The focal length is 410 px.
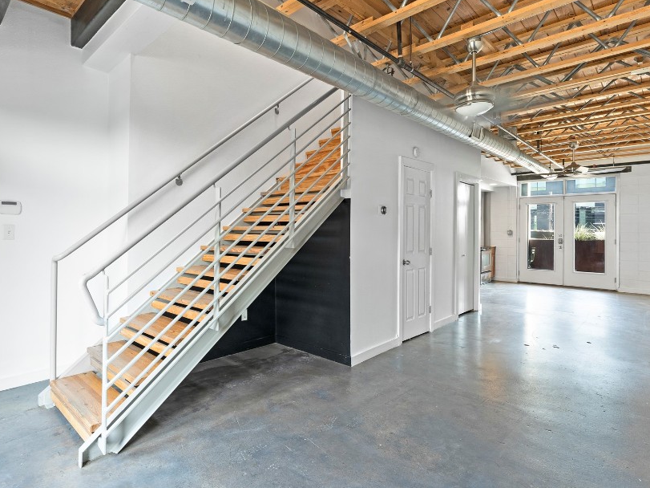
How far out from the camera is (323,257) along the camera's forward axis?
4474 millimetres

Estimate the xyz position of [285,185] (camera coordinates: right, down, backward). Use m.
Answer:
(-0.49, -0.70, -4.82)

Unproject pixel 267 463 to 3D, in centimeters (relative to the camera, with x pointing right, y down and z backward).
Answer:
(-36, 133, -249)

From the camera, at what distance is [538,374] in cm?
430

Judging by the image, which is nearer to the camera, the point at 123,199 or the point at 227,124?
the point at 123,199

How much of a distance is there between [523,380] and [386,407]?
1.56 meters

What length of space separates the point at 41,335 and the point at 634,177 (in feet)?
39.3

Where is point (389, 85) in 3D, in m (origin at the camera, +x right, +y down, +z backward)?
(0.59, -1.52, -3.91)

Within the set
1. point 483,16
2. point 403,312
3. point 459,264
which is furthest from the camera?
point 459,264

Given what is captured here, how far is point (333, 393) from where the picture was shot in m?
3.59

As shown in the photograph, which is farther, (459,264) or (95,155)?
(459,264)

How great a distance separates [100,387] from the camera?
289 cm

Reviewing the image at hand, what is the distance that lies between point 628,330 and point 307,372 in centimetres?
511

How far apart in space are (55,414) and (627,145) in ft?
36.6

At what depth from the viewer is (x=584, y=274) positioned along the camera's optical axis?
10.8 metres

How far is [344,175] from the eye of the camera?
14.0 ft

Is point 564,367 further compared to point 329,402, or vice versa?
point 564,367

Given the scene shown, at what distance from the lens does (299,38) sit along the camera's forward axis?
9.52ft

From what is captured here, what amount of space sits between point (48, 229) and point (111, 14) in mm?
1961

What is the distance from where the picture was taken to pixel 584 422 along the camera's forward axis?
129 inches

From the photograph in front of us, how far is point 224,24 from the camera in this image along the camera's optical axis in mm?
2432

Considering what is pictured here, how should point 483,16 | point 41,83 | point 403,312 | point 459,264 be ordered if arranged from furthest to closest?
point 459,264
point 403,312
point 483,16
point 41,83

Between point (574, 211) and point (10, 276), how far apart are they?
11.8 m
